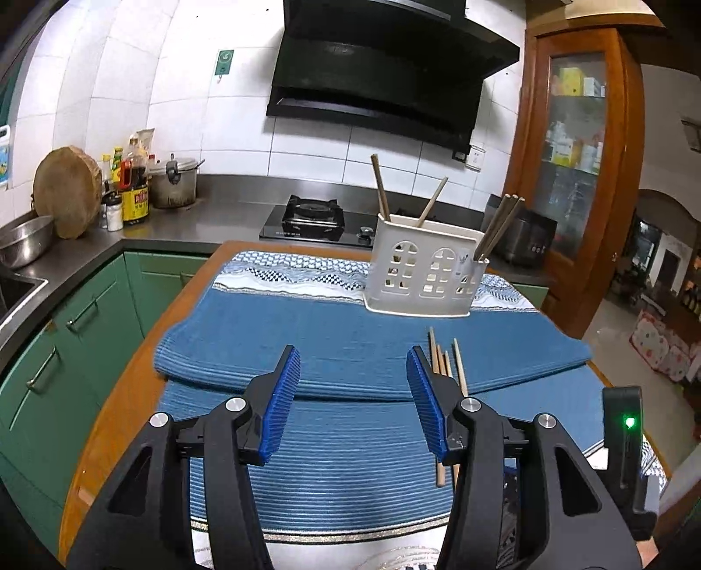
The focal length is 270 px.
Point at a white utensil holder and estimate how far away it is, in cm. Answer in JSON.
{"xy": [424, 272], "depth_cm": 39.3}
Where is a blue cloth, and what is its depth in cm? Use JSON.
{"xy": [235, 337], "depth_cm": 30.5}
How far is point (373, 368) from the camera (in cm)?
30.7
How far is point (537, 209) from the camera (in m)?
1.068
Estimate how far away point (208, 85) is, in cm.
80.8
